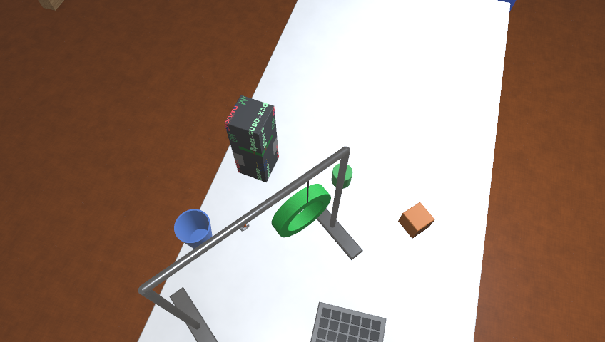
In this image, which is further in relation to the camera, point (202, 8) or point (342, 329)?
point (202, 8)

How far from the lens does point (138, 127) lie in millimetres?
1962

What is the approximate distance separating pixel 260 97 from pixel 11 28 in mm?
2019

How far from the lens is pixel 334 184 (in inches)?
36.18

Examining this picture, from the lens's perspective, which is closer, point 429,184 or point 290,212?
point 290,212

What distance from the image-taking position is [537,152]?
1902 millimetres

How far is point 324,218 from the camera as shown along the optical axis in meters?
0.88

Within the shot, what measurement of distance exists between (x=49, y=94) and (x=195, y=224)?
1.65 metres

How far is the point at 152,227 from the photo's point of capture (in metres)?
1.72

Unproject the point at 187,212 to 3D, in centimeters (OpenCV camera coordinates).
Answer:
(-22.6, 8.2, 81.4)

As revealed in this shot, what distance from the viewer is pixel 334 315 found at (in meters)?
0.78

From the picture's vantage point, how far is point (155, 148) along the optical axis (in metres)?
1.91

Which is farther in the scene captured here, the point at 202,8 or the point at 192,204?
the point at 202,8

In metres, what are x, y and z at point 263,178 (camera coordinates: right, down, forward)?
(-0.086, 0.017, 0.916)

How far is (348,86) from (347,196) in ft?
1.02

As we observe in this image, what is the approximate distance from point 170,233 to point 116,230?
22.6 centimetres

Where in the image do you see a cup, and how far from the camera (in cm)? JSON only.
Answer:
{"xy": [193, 227], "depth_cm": 86.0}

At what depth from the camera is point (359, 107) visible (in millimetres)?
1031
